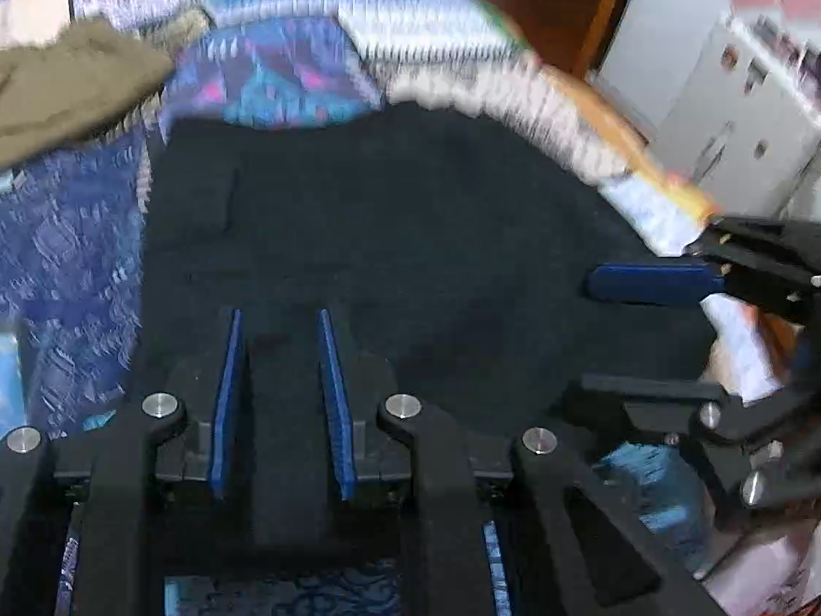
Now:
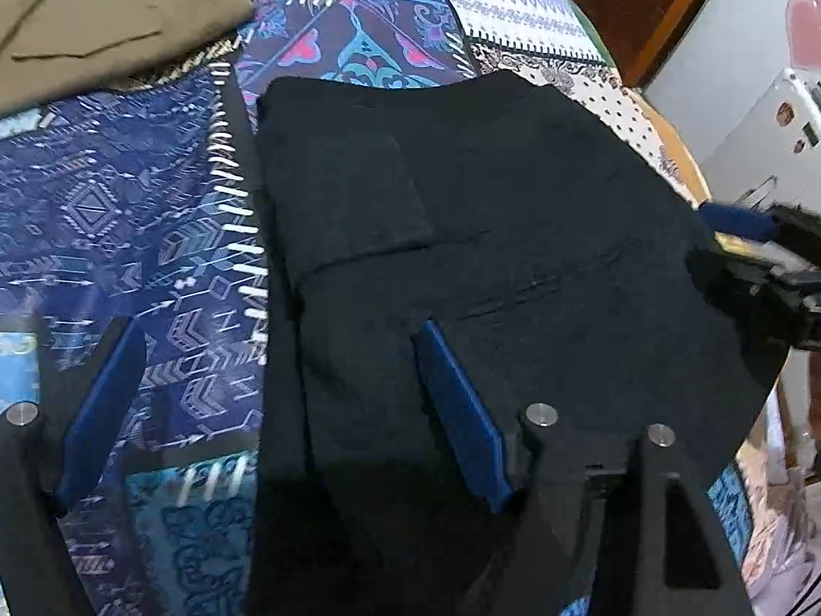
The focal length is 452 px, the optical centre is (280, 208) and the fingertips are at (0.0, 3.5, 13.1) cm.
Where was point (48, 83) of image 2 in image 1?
[17, 149]
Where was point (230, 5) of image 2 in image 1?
[154, 66]
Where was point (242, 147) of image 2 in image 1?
[156, 179]
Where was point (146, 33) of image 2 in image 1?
[89, 99]
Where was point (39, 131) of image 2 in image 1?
[13, 188]
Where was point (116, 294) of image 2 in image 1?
[76, 298]
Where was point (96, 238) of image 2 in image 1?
[60, 261]
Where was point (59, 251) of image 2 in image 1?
[33, 273]
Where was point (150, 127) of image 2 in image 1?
[99, 173]
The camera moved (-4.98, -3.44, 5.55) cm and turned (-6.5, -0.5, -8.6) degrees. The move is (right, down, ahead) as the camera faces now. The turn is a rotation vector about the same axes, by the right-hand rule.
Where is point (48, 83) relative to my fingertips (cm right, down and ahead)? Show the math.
Same point in image 1: (17, 149)
Lens distortion: large, but it has little effect on this depth
Corrected for the turn = (17, 149) rotated by (6.5, 0.5, 8.6) degrees = (31, 57)
Disparity in y = 57 - 83 = -26 px
Pixels from centre = 57 - 208 = -151 px
Depth = (focal length * move down - pixels from centre * move ahead) / disparity = (452 * (-3.44) - (-151) * 5.55) / (-26) = (-1554.88 - (-838.05)) / (-26) = -716.83 / (-26) = 27.6 cm
Right of the camera: about -16.1 cm
Down from the camera: about -8.8 cm
Offset = (right, down, depth) - fingertips = (-16.1, -8.8, 27.6) - (0.0, 3.5, 13.1) = (-16.1, -12.3, 14.5) cm
Between the fingers? no
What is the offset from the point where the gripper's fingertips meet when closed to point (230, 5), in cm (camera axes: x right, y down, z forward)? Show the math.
Same point in image 1: (154, 66)
Lens distortion: too large to triangulate
Depth by eye: about 31.4 cm
Right of the camera: about -3.8 cm
Down from the camera: about -15.3 cm
Offset = (right, down, depth) - fingertips = (-3.8, -15.3, 31.4) - (0.0, 3.5, 13.1) = (-3.8, -18.8, 18.3) cm
Between the fingers? no
